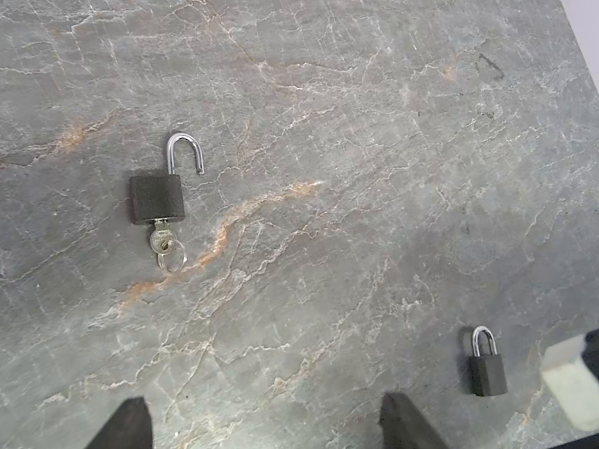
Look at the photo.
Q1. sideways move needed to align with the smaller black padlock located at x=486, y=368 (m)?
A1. 0.191 m to the right

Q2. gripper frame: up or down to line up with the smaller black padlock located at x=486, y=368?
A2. down

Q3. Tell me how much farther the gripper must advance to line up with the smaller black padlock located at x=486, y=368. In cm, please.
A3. 17.1 cm

